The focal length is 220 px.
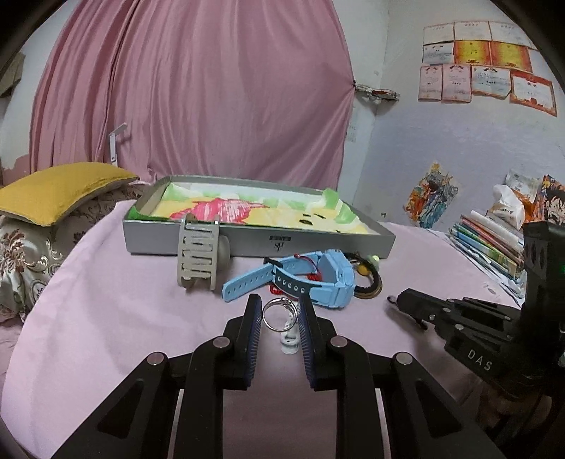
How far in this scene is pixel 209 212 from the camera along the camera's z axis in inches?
12.58

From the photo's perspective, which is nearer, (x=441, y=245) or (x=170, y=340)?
(x=170, y=340)

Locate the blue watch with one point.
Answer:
(317, 278)

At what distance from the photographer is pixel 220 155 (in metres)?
1.229

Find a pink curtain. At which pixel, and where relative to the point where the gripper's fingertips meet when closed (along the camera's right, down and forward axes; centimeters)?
[197,88], offset (-48.3, -97.1, 84.5)

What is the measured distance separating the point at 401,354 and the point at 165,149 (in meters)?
1.451

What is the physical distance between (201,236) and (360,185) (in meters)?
1.636

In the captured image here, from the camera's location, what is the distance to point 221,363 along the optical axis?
0.234 ft

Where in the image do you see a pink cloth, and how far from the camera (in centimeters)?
(106, 317), 11.7 centimeters

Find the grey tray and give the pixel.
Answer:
[317,243]

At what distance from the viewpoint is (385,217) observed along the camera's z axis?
131.4 cm

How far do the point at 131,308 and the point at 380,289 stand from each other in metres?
0.241

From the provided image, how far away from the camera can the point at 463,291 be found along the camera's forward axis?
0.855ft

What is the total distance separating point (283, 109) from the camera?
114.8 centimetres

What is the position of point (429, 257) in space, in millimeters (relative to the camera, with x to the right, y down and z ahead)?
(293, 23, 350)

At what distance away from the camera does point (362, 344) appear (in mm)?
153

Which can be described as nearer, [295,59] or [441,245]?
[441,245]

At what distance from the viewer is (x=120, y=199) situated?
629mm

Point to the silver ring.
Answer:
(277,314)

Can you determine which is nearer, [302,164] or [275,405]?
[275,405]

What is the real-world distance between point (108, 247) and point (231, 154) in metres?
1.200

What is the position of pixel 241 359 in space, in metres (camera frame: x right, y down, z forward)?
(-0.014, 0.043, 0.074)
